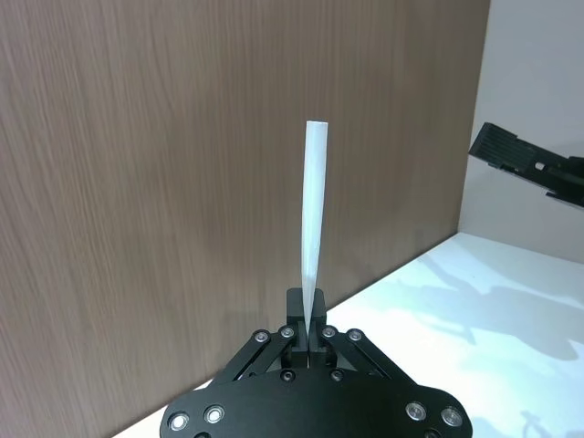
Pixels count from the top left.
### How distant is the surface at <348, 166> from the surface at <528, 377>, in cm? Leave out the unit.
33.5

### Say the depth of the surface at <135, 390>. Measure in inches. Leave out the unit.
14.1

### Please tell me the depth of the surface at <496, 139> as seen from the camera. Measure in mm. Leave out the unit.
187

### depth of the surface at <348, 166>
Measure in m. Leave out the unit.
0.498

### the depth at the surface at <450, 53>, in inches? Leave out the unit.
24.0

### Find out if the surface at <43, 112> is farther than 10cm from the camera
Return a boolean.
true

